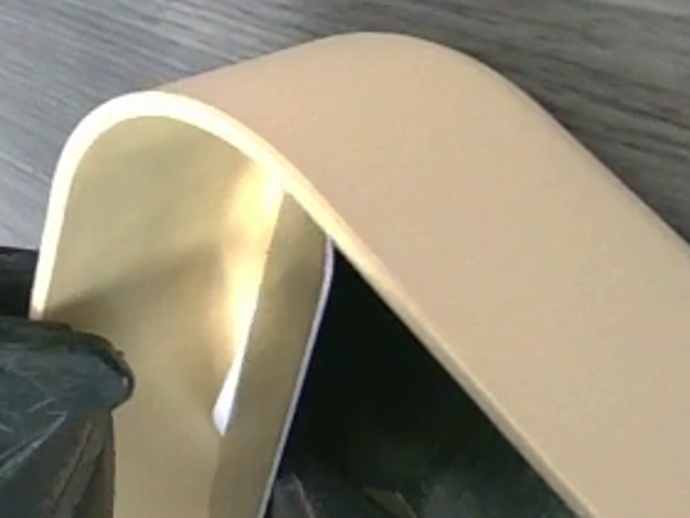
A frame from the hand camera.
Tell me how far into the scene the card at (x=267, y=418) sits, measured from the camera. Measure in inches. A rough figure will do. Roughly 6 in from the viewpoint.
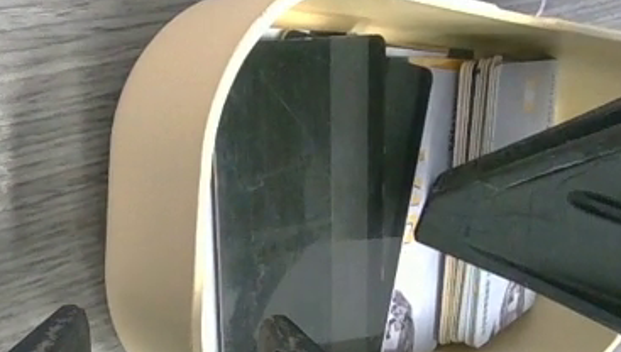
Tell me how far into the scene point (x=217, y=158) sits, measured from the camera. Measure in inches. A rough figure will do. Roughly 6 in from the viewpoint.
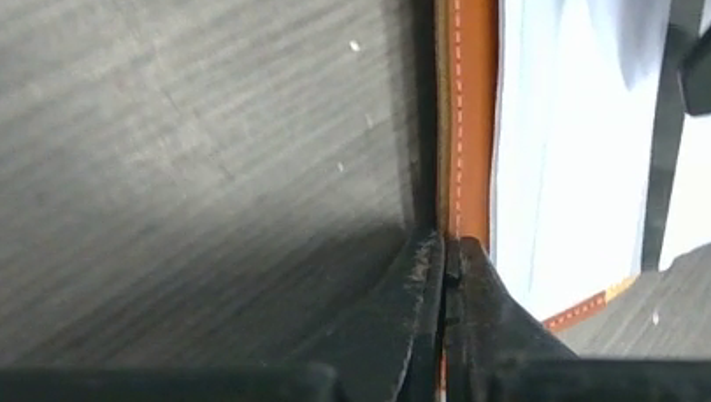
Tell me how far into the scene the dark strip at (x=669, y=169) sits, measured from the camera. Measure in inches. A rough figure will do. Roughly 7 in from the viewpoint.
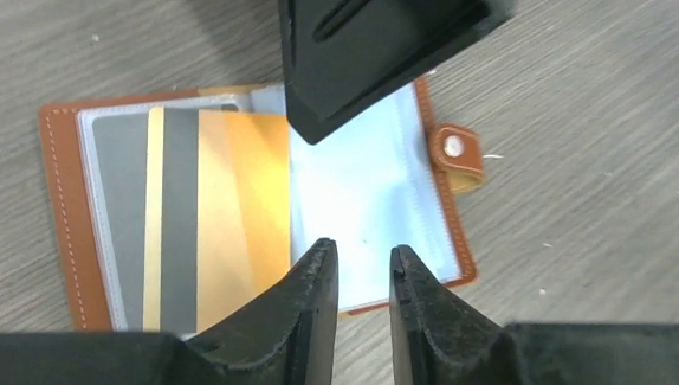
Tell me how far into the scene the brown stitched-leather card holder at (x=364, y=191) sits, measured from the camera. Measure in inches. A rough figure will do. Roughly 9 in from the viewpoint.
